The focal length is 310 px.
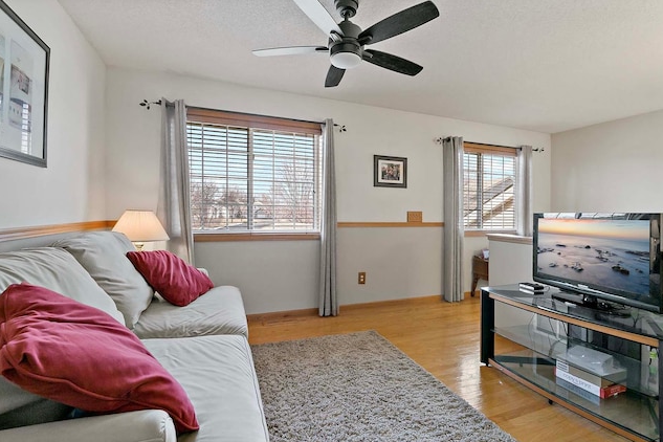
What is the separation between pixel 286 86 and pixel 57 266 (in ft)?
8.30

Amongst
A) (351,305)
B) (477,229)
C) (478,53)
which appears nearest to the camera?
(478,53)

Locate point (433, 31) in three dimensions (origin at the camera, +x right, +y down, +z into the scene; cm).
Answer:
(71, -132, 217)

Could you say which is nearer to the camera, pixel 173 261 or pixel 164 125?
pixel 173 261

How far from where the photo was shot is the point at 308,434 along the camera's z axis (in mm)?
1512

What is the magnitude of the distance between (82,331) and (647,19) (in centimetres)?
335

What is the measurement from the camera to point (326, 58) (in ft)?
8.34

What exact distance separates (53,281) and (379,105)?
336 cm

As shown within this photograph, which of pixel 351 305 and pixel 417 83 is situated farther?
pixel 351 305

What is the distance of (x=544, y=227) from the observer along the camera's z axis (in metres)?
2.15

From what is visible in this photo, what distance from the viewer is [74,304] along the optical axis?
974mm

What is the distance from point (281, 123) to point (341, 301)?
2072mm

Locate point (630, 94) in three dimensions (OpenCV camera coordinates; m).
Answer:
(3.12, -1.32, 3.24)

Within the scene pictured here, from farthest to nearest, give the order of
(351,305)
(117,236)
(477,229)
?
(477,229) → (351,305) → (117,236)

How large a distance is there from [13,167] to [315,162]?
2.41 metres

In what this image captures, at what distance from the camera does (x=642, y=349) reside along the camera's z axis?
1.78m

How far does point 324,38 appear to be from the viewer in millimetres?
2315

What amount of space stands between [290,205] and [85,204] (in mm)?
1765

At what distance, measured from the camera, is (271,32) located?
7.27 ft

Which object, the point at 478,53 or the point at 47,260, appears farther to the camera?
the point at 478,53

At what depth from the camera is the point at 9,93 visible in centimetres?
149

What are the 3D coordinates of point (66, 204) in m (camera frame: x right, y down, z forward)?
(-1.77, -0.11, 2.07)

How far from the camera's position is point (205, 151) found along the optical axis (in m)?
3.08
